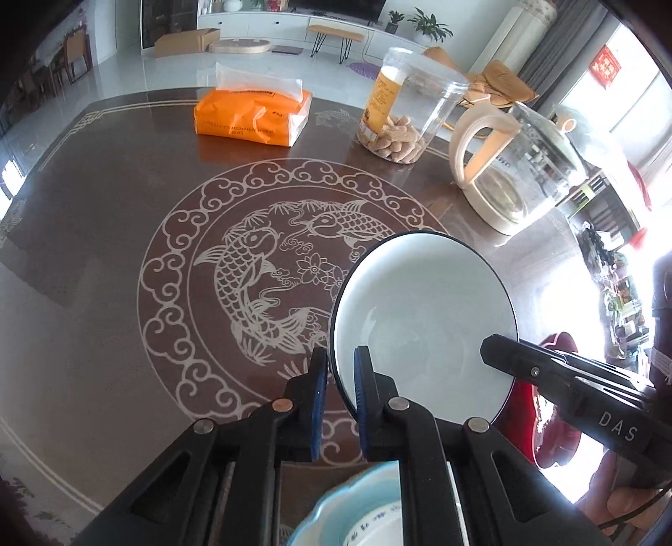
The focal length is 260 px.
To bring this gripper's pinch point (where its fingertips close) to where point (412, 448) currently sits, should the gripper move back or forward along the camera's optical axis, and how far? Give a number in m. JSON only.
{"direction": "back", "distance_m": 0.074}

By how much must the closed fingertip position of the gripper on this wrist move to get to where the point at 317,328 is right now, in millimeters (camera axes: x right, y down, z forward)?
(-19, -1, 88)

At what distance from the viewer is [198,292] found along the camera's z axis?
0.20 metres

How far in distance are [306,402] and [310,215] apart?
21.4 centimetres

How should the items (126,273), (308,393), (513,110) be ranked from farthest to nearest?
1. (513,110)
2. (126,273)
3. (308,393)

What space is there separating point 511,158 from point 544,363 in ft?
0.98

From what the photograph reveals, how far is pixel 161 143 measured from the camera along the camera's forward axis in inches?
9.88

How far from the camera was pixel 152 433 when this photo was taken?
0.476 feet

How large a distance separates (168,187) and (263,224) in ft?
0.43

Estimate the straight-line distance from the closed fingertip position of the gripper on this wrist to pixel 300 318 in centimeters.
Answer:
9.4

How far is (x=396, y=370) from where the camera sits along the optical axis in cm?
13.9

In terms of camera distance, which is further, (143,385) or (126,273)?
(126,273)

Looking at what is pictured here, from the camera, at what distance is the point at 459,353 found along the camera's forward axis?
0.14 meters

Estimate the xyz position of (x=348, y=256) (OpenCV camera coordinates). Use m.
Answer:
(0.008, -0.032, 0.253)

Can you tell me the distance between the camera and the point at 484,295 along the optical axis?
14.1cm

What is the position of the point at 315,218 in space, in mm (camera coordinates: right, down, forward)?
(-26, -73, 260)

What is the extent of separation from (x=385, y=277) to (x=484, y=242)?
0.27 meters

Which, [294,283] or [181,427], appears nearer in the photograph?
[181,427]

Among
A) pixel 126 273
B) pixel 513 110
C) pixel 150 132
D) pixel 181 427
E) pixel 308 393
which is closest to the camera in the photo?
pixel 308 393

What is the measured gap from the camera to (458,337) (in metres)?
0.14

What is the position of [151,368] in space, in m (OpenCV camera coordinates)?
(-0.157, 0.067, 0.166)

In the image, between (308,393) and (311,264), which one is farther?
(311,264)

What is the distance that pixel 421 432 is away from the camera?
0.06 metres

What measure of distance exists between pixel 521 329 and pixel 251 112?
44.6 centimetres

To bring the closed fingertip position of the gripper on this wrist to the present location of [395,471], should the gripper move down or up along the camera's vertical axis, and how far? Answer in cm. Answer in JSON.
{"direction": "down", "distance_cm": 8.9}

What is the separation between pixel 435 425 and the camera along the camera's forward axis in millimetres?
64

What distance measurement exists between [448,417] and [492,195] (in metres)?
0.34
